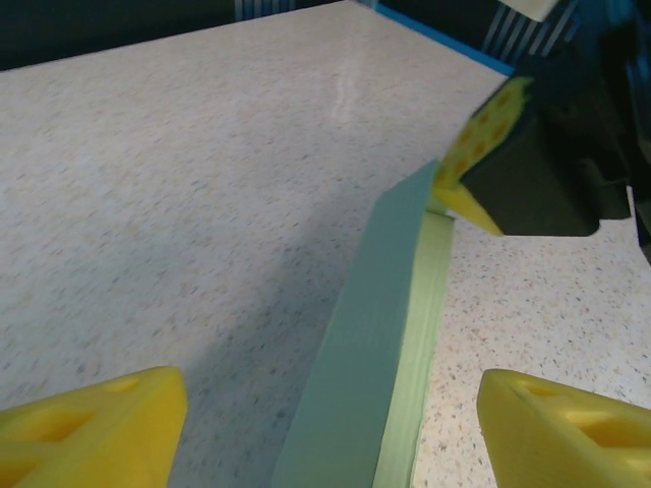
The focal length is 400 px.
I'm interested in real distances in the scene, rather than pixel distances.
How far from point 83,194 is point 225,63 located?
263mm

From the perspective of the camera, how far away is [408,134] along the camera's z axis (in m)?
0.44

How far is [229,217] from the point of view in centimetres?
32.1

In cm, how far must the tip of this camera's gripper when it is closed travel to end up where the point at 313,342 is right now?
17.1

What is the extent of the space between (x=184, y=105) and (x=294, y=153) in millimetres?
133

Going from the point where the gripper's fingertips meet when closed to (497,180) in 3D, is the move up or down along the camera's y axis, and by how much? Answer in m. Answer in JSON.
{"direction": "up", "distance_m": 0.059}

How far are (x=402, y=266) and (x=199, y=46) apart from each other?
1.541ft

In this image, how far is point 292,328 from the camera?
26.5 cm

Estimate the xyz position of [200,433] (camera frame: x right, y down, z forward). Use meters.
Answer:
(-0.068, 0.104, 0.214)

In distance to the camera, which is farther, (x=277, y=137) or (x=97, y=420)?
(x=277, y=137)

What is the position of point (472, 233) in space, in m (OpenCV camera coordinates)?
(0.131, -0.009, 0.354)

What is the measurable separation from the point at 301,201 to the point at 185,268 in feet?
0.38

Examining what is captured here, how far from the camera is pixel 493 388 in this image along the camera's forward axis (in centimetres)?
8.5

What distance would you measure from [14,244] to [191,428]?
7.27 inches

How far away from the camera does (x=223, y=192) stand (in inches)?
13.34

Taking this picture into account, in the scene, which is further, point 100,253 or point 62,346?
point 100,253

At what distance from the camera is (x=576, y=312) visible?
31.1 centimetres

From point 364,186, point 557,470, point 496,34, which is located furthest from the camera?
point 496,34

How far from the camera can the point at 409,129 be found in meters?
0.45

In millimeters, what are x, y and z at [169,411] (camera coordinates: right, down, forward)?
(-34, 37, 86)

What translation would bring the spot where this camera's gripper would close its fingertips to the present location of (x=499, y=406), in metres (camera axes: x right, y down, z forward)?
(0.035, 0.000, -0.011)

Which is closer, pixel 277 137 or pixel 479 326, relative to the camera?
pixel 479 326

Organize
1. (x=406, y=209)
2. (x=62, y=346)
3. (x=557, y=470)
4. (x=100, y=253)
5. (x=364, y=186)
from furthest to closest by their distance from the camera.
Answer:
(x=364, y=186) → (x=100, y=253) → (x=62, y=346) → (x=406, y=209) → (x=557, y=470)

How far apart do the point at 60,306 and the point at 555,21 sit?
2.312 feet

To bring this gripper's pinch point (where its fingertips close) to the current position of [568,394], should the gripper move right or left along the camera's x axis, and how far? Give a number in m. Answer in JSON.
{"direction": "right", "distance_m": 0.045}

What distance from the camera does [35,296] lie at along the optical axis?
0.25 m

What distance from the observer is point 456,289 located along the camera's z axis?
0.31 m
